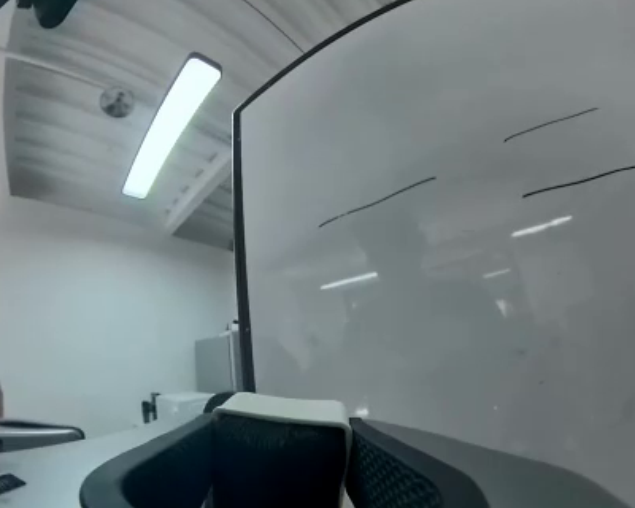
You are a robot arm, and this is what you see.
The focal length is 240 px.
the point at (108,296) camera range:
5.9 feet
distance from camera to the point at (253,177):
1.2 feet
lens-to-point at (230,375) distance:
6.2 feet
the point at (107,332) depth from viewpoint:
5.4 feet
